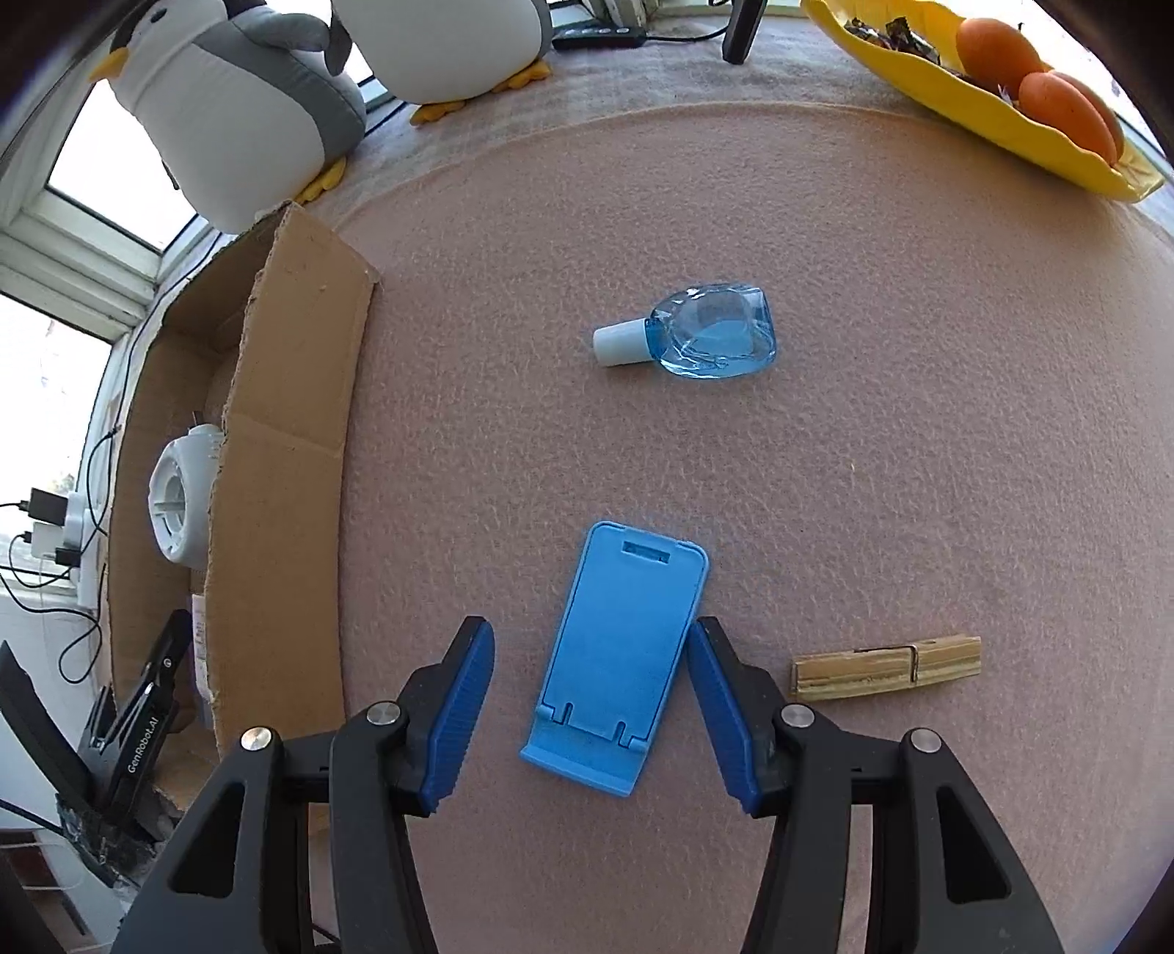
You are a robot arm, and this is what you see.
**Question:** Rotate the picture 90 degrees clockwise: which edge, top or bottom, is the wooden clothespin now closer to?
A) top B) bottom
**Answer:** B

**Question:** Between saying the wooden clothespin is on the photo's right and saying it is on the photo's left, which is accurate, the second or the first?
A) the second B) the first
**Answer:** B

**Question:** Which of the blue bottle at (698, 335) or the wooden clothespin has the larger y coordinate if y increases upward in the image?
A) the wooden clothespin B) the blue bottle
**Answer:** B

